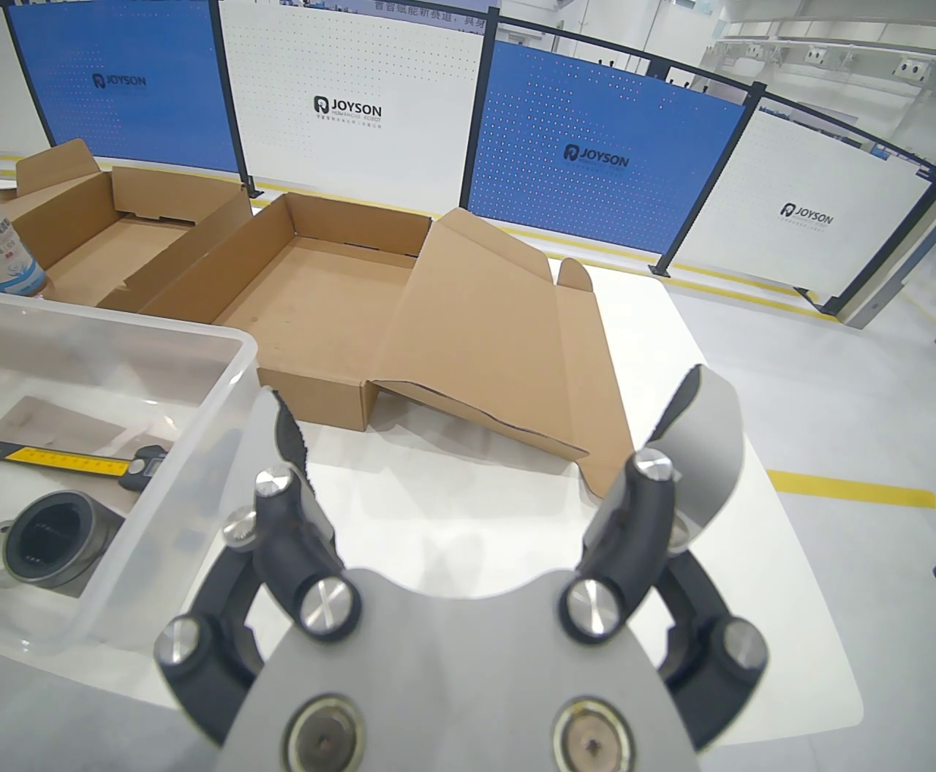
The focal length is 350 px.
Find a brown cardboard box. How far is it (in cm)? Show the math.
Position in the image: (469, 328)
Endpoints: (191, 267), (613, 373)
Apparent size = √((613 - 191)² + (373 - 267)²) = 435 px
Real size ≈ 47.9 cm
Distance = focal length × real size / apparent size = 350 × 47.9 / 435 = 38.5 cm
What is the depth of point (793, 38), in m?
2.162
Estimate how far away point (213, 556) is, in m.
0.229
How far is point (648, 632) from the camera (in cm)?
24.1
